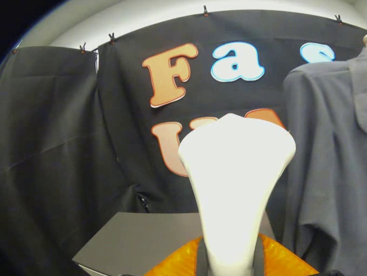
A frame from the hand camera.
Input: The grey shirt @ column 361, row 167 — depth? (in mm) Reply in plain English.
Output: Roughly 134 mm from the viewpoint.
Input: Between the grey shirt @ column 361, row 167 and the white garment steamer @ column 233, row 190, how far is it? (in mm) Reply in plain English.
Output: I'd say 200 mm.
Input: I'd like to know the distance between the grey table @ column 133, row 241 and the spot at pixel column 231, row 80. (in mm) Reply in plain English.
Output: The distance is about 809 mm.
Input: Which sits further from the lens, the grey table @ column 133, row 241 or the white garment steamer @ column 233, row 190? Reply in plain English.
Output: I think the grey table.
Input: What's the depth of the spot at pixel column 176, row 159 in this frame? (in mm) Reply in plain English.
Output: 931 mm from the camera.
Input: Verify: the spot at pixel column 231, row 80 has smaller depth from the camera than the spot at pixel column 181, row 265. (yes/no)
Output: No
